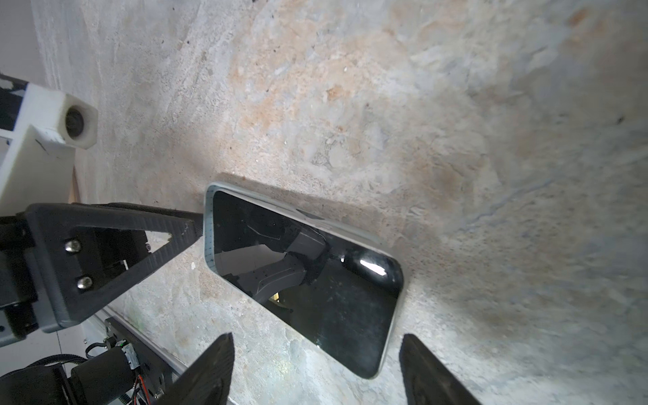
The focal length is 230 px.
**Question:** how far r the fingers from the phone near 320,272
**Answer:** Looks like 4.0 cm.

